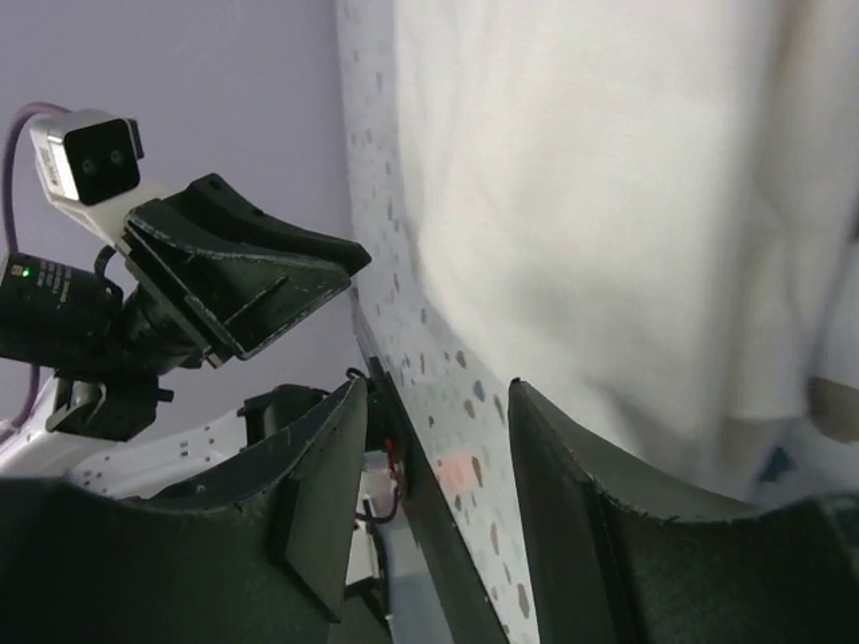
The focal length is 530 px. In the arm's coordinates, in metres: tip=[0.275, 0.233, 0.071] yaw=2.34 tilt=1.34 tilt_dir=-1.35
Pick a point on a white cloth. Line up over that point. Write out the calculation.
White cloth: at (631, 173)
Spot straight below the gripper: (557, 378)
Offset right in the image ~ 0.024 m
Offset up in the image ~ 0.060 m
Image right, in the arm's axes = (cos(yaw), sin(yaw)) = (cos(2.34), sin(2.34)) = (-0.696, 0.718)
Image up, in the arm's axes = (-sin(yaw), cos(yaw)) = (-0.718, -0.696)
Move = offset right * image right + offset up * image up = 0.024 * (-0.696, 0.718) + 0.060 * (-0.718, -0.696) = (-0.060, -0.025) m
Goal = tip + move = (0.275, 0.233) + (-0.060, -0.025) = (0.215, 0.208) m
Length of the move = sqrt((-0.060)**2 + (-0.025)**2) = 0.065 m
Lined up to begin with (within 0.02 m)? 0.065 >= 0.02, so no
